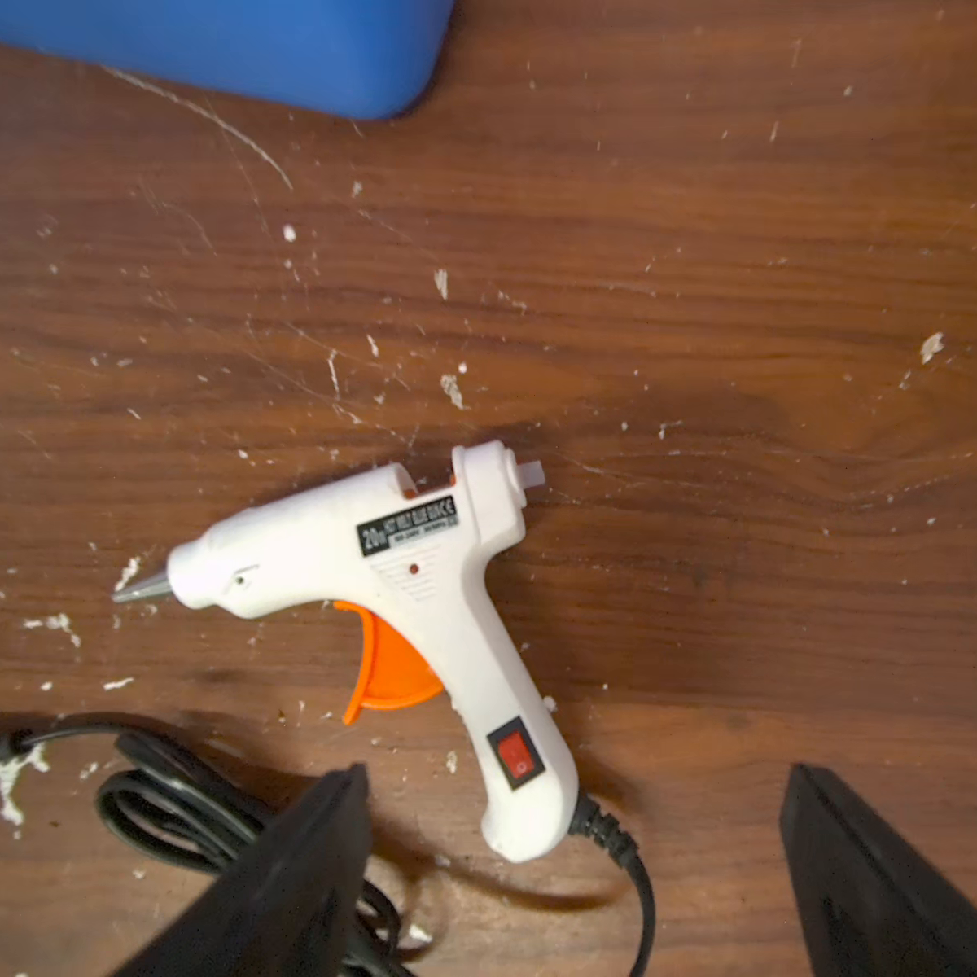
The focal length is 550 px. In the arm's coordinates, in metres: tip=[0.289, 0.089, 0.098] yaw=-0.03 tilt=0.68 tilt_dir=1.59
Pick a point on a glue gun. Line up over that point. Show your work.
Glue gun: at (391, 550)
Spot straight below the gripper: (581, 725)
Gap right in the image ≈ -0.055 m
Gap up in the image ≈ 0.048 m
Image right, in the arm's axes = (cos(yaw), sin(yaw)) = (cos(-0.03), sin(-0.03)) = (1.000, -0.030)
Image up, in the arm's axes = (-sin(yaw), cos(yaw)) = (0.030, 1.000)
Move = gap right · image right + gap up · image up = -0.055 · (1.000, -0.030) + 0.048 · (0.030, 1.000) = (-0.054, 0.050) m
Target = tip + move = (0.289, 0.089) + (-0.054, 0.050) = (0.235, 0.139) m
Distance to move = √((-0.054)² + 0.050²) = 0.074 m
Lined up before the move (within 0.02 m)? 0.074 ≥ 0.02, so no
